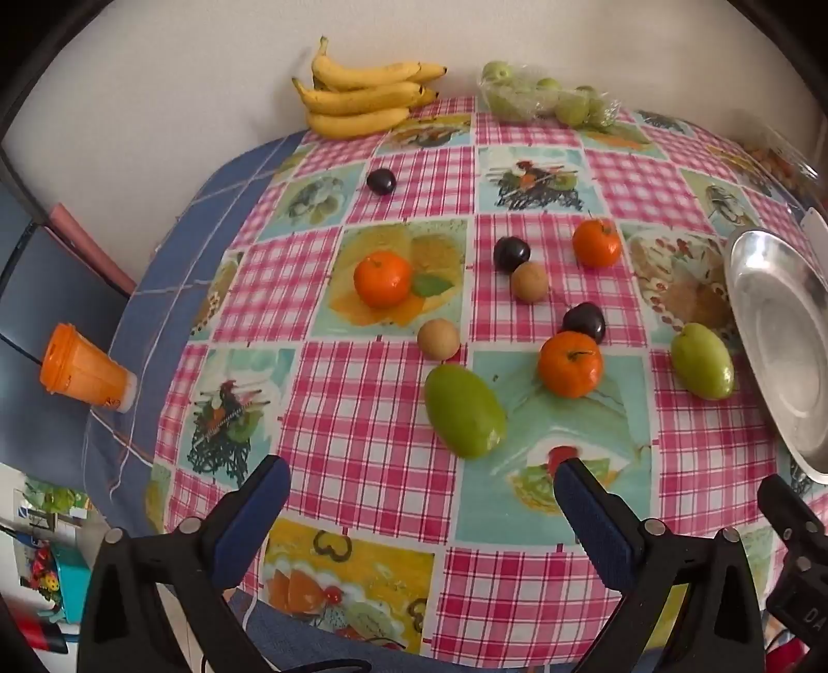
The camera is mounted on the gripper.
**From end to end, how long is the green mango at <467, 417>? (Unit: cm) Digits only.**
5.1

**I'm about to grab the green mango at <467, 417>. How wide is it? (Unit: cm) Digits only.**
3.5

